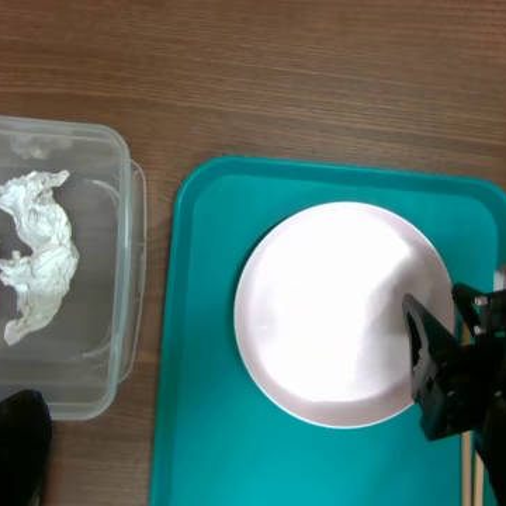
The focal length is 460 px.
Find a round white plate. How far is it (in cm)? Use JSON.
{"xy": [340, 260], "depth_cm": 39.5}
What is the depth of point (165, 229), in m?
0.39
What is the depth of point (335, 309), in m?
0.39
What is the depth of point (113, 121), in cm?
39.1
